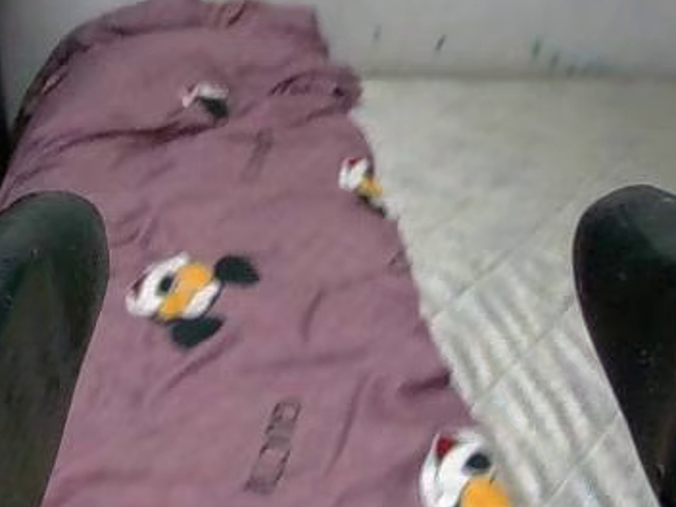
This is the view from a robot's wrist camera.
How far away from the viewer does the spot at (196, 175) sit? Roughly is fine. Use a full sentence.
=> From where the picture was taken, the spot at (196, 175) is about 96 cm away.
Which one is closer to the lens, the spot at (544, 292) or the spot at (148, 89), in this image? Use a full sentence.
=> Between the spot at (544, 292) and the spot at (148, 89), the one more in the foreground is the spot at (544, 292).
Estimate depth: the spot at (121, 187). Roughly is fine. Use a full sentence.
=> The estimated depth of the spot at (121, 187) from the camera is 92 cm.
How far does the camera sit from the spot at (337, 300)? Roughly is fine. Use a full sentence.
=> The camera sees the spot at (337, 300) at a depth of 76 cm.
